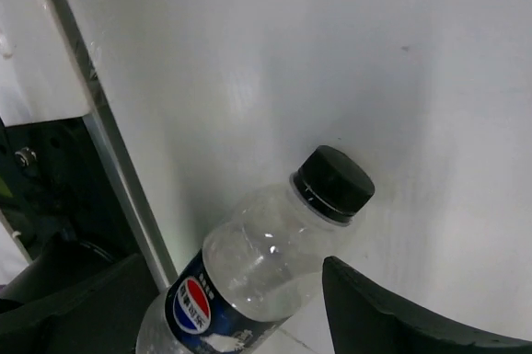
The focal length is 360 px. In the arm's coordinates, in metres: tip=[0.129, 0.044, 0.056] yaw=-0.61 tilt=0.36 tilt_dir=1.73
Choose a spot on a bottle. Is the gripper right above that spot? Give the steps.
Bottle: pixel (255, 271)
Spot straight below the gripper: (235, 255)
Offset right in the picture ≈ 0.009 m
Offset up in the picture ≈ -0.005 m
Picture right, in the arm's axes = (cos(yaw), sin(yaw)) = (cos(-0.61), sin(-0.61)) = (0.820, -0.573)
Picture up, in the arm's axes = (-sin(yaw), cos(yaw)) = (0.573, 0.820)
Move = offset right × picture right + offset up × picture up = 0.009 × (0.820, -0.573) + (-0.005) × (0.573, 0.820) = (0.005, -0.009) m
Goal = tip + move = (0.129, 0.044) + (0.005, -0.009) = (0.134, 0.035) m
Distance to move = √(0.005² + (-0.009)²) = 0.010 m
Lined up (within 0.02 m)? 0.010 < 0.02, so yes
